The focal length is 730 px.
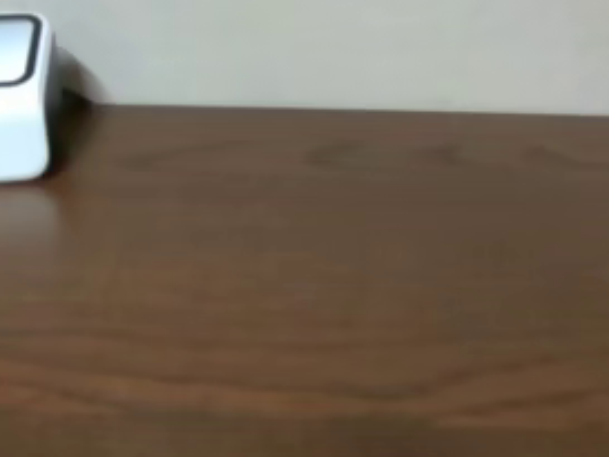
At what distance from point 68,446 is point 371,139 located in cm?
34.4

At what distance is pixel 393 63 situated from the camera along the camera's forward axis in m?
0.589

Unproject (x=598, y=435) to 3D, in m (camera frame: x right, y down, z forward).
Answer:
(0.129, 0.091, 0.321)

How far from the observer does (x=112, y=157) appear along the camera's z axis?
0.534 m

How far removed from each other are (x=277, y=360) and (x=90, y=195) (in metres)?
0.206

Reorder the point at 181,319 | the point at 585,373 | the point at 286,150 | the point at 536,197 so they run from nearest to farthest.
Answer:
the point at 585,373
the point at 181,319
the point at 536,197
the point at 286,150

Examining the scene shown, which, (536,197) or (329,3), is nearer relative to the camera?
(536,197)

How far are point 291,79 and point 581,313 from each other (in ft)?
1.019

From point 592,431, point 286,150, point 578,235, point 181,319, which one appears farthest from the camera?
point 286,150

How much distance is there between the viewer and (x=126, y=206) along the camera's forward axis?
47.6cm

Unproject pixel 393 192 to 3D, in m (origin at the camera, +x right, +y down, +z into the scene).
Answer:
(0.061, -0.025, 0.498)

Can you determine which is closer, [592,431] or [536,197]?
[592,431]

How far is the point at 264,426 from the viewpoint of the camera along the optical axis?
0.320 m

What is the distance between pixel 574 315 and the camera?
392 mm

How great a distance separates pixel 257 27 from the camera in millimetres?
576

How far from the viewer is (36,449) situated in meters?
0.306

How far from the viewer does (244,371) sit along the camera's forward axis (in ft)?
1.148

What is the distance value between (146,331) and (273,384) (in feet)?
0.250

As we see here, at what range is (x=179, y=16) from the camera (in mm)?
573

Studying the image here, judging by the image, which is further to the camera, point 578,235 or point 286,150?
point 286,150

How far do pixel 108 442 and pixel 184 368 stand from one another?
0.053 meters

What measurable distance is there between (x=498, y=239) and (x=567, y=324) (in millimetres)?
83

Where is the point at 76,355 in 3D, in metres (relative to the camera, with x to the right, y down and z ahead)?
(-0.112, 0.062, 0.354)
